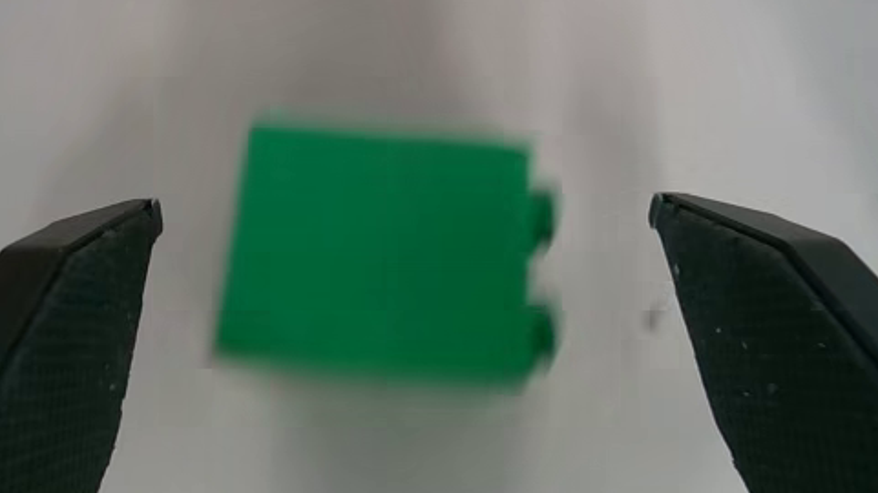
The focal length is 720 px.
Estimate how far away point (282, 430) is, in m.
0.111
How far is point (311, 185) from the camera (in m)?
0.102
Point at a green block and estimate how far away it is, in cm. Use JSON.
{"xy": [380, 254], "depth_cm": 9.8}
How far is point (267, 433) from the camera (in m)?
0.111
